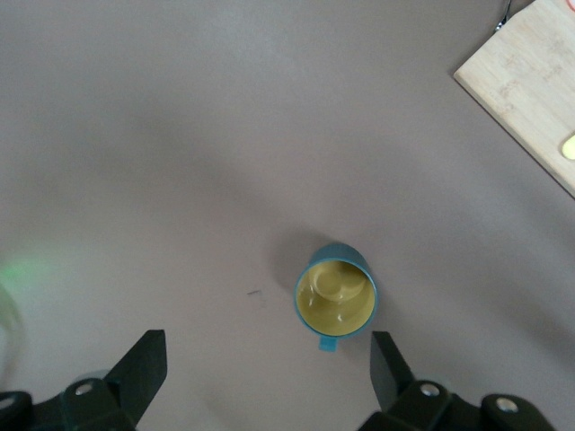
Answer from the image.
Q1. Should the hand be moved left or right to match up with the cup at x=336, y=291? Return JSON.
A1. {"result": "right"}

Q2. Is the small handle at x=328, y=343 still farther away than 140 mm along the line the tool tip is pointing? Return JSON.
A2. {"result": true}

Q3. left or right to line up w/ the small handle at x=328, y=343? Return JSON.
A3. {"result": "right"}

